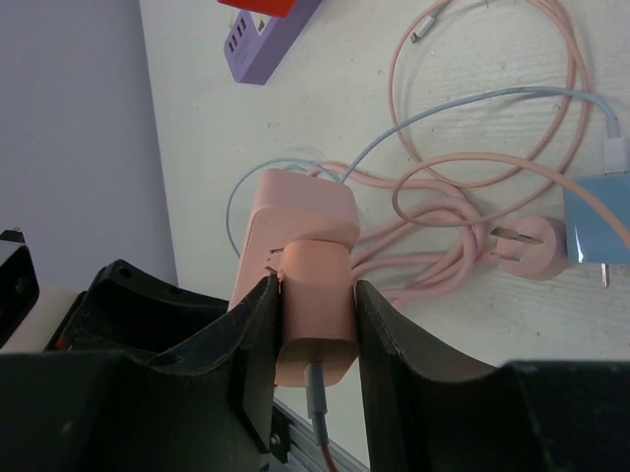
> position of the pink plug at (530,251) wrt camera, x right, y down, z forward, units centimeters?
(11.4, 0.5, 21.1)
